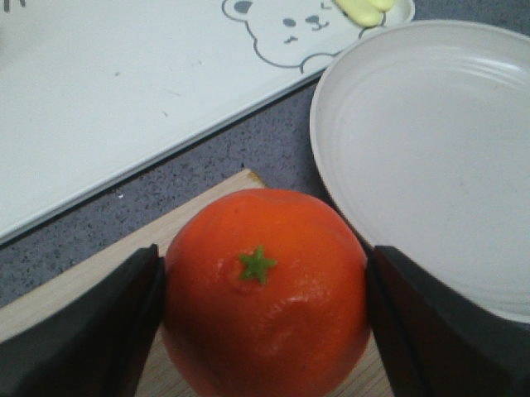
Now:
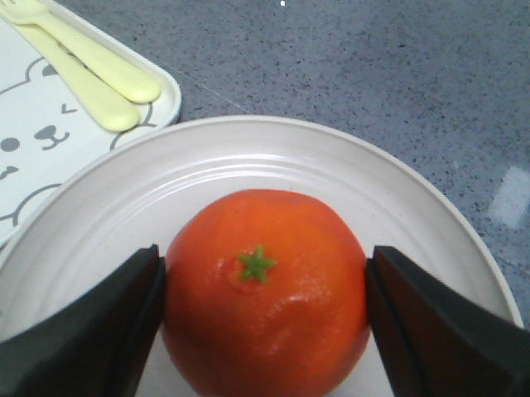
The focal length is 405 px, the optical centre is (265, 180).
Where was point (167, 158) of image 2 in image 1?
[414, 43]
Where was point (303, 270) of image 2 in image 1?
moved
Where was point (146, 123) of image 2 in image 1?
[382, 25]
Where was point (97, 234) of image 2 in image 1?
[363, 84]
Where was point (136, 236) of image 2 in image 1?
[386, 91]
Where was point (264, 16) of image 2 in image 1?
out of view
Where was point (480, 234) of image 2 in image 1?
out of view
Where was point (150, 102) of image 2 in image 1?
[384, 12]
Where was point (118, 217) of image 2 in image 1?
[375, 76]
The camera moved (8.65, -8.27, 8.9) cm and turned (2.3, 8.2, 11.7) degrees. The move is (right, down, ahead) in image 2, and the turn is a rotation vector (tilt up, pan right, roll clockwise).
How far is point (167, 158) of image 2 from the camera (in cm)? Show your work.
Same point in image 1: (414, 43)
Lens distortion: small
With the camera's turn undone = (414, 43) rotated by (-2.3, -8.2, -11.7) degrees = (323, 45)
Shift in x = 323 - 167 = 156 px
Pixels from centre = 323 - 265 = 58 px
Depth = (focal length * move right - pixels from centre * move ahead) / shift = (405 * 8.65 - 58 * 8.9) / 156 = (3503.25 - 516.2) / 156 = 2987.05 / 156 = 19.1 cm
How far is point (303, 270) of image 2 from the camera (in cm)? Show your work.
Same point in image 1: it moved, so can't triangulate
Depth by eye: about 10.4 cm
